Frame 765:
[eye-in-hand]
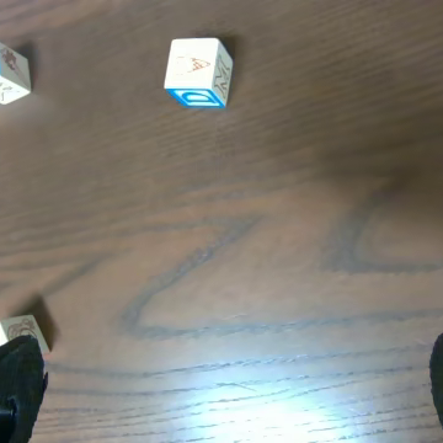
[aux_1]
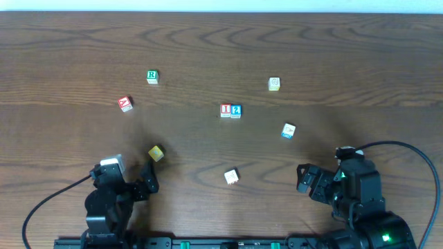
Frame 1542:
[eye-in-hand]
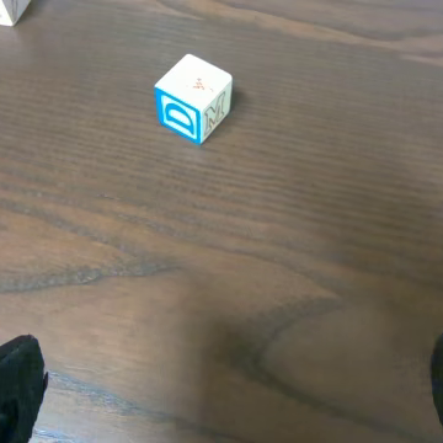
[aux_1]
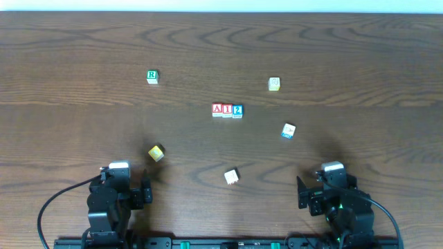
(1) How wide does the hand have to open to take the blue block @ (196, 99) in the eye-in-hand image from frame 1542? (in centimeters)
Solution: 4.2 cm
